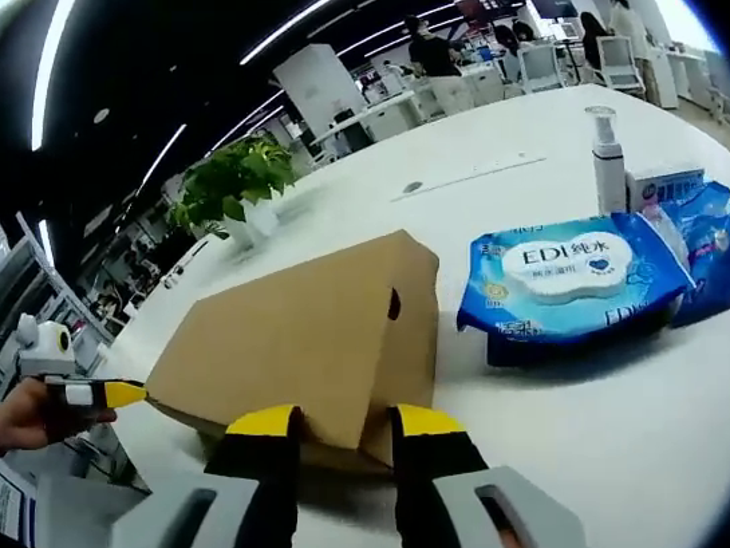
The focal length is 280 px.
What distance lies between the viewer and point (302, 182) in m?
1.10

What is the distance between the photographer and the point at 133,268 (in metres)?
4.37

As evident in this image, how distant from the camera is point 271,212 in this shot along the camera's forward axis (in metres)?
0.76

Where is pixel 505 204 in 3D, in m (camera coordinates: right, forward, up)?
(0.180, 0.322, 0.090)

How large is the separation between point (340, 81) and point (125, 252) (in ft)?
18.23

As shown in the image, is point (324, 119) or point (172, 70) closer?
point (172, 70)

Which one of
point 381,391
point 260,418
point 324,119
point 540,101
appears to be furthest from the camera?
point 324,119

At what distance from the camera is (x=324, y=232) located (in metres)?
0.54

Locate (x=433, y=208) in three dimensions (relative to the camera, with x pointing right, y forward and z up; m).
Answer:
(0.102, 0.403, 0.097)

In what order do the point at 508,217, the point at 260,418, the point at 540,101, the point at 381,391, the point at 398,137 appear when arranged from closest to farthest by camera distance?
1. the point at 260,418
2. the point at 381,391
3. the point at 508,217
4. the point at 540,101
5. the point at 398,137

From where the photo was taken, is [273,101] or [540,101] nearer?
[540,101]

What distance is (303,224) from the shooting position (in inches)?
25.54

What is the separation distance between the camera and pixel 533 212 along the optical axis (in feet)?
0.93

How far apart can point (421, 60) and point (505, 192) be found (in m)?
2.46

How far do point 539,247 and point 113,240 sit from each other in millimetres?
6684

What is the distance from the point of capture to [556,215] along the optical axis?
26.0cm

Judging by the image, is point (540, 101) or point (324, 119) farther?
point (324, 119)

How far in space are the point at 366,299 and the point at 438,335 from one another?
4.23 inches

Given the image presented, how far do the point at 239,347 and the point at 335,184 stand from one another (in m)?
0.70

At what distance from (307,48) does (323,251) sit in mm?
5577

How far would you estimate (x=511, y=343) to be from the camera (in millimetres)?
170

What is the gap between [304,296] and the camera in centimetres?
17.5

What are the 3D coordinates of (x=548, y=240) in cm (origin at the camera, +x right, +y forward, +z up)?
(14.8, 19.2, 2.8)
